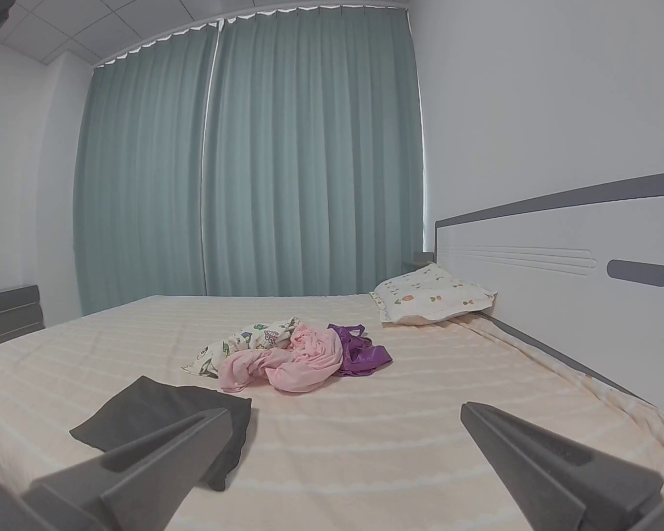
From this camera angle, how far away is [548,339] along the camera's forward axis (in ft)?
1.810

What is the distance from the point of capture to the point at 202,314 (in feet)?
3.708

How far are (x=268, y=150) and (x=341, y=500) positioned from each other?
2.046 metres

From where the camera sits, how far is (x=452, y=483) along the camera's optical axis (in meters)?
0.240

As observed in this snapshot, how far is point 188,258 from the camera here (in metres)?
1.912

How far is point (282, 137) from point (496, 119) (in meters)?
1.489

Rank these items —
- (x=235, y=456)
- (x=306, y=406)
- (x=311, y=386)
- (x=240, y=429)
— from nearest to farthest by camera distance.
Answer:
(x=235, y=456)
(x=240, y=429)
(x=306, y=406)
(x=311, y=386)

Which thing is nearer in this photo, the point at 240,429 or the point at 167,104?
the point at 240,429

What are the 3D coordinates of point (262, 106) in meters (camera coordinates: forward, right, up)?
(1.804, -0.556, 1.268)

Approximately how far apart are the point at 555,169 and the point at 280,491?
3.113ft

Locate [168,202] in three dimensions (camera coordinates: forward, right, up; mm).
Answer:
(1885, -1362, 544)

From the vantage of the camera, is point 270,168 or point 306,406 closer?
point 306,406

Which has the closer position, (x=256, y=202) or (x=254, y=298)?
(x=254, y=298)

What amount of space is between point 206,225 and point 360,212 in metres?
1.202

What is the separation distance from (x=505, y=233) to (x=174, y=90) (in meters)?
2.692

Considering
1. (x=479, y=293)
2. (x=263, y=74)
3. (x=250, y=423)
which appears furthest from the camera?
(x=263, y=74)

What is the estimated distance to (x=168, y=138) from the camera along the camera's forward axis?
183.8 cm

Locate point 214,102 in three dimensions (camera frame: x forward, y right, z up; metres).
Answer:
(1.793, -0.972, 1.362)

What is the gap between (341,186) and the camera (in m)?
1.850

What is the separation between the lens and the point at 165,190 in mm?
1878

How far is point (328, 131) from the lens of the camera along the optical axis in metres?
1.815

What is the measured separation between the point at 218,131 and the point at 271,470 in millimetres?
2221

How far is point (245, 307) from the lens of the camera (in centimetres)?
127.8
